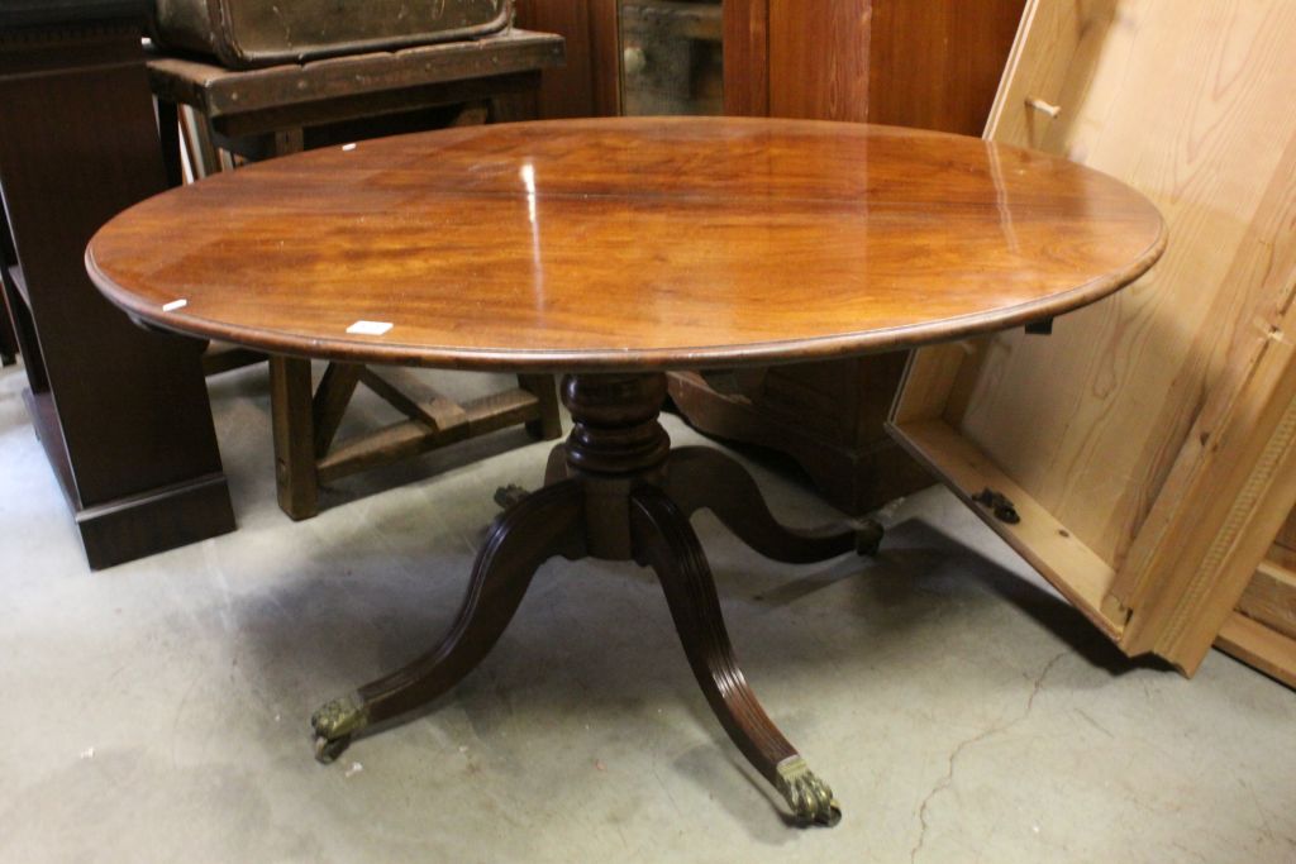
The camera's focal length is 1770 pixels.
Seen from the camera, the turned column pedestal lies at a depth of 8.0 feet.
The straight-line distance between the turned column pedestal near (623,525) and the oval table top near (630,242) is 1.7 feet.
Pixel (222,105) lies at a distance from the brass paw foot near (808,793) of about 4.5 feet.
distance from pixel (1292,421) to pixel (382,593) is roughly 4.5 feet
